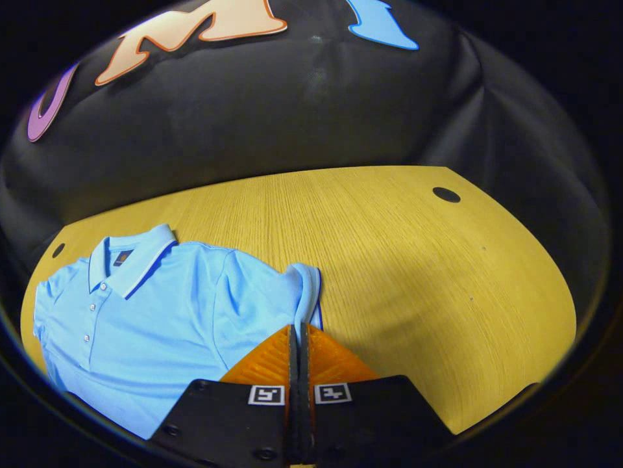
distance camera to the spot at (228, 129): 0.279 m
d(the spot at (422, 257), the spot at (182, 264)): 0.249 m
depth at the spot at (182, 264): 0.188 m
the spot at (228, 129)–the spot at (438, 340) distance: 0.403 m
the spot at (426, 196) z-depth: 0.282 m
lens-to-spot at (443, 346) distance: 0.115 m
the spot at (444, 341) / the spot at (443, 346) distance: 0.005 m
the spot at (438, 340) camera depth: 0.120 m
